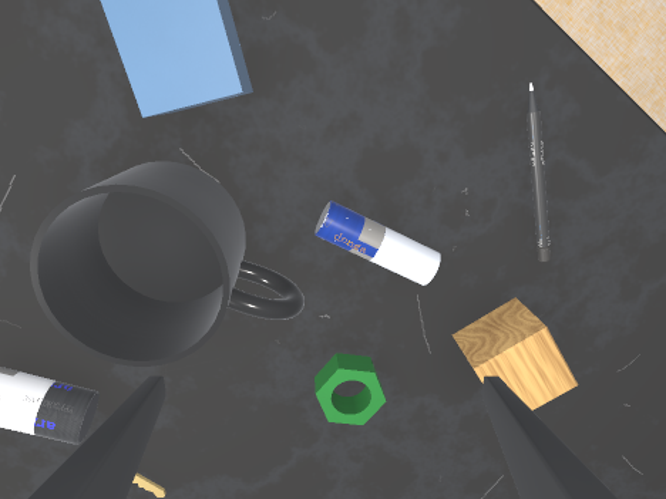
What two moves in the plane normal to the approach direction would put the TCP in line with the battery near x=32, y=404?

left by 0.168 meters, down by 0.092 meters

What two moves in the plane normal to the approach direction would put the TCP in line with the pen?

right by 0.119 meters, up by 0.027 meters

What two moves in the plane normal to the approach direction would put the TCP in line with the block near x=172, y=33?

left by 0.060 meters, up by 0.095 meters

